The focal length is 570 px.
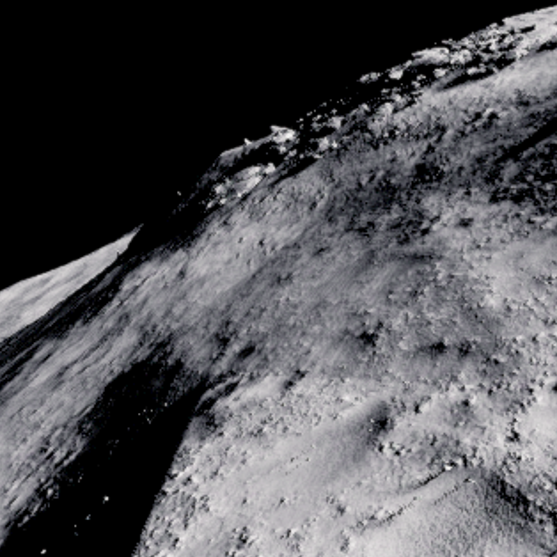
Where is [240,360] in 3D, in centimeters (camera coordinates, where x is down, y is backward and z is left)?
(124, -935, 59)

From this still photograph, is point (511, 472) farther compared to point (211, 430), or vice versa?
point (211, 430)

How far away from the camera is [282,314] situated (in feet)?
34.0

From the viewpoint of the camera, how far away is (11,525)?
923 centimetres

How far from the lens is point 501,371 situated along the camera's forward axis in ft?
16.4

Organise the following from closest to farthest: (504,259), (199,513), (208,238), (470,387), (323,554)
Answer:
(323,554) < (199,513) < (470,387) < (504,259) < (208,238)

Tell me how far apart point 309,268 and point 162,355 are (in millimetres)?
3519

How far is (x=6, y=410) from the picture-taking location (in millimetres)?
13646

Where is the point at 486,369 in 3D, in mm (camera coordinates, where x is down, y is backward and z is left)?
(766, -5137, -1838)

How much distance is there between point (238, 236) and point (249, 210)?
2617 mm

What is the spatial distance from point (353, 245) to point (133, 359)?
17.9ft

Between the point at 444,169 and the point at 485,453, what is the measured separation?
10.7 m

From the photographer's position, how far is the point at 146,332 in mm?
14202

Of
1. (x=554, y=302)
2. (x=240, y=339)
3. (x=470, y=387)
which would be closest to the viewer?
(x=470, y=387)

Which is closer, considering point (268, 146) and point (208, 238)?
point (208, 238)

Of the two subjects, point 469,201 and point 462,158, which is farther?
point 462,158

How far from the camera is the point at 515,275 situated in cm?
655

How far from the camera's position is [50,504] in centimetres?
931

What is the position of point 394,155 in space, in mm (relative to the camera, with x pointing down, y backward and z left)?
(-3885, -17178, -3625)

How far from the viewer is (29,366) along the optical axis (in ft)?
53.4

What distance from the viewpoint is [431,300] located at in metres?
7.16

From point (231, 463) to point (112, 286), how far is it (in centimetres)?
1678

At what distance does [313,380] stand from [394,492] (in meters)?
3.13
